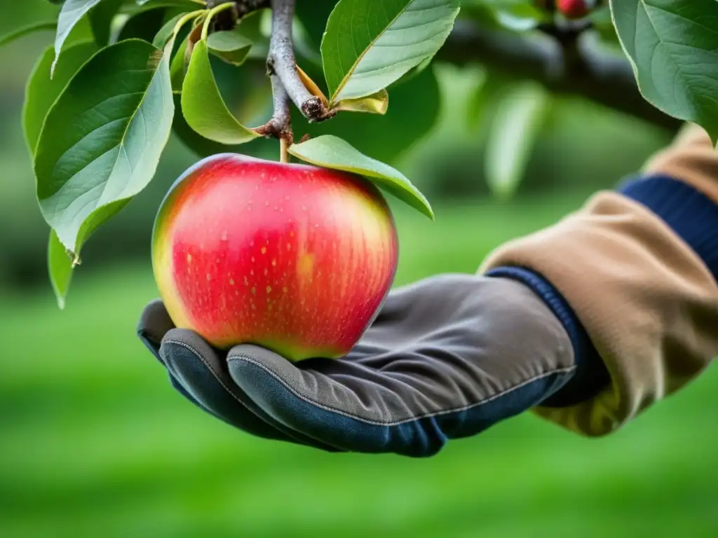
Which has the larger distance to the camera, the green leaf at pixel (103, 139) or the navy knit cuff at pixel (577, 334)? The navy knit cuff
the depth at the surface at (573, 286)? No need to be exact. 23 inches
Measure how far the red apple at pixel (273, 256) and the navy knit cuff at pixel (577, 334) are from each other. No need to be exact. 7 inches
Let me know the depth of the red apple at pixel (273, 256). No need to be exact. 17 inches
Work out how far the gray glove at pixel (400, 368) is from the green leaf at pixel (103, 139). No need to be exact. 6 inches
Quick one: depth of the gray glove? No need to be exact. 20 inches
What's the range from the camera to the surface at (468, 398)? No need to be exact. 20 inches
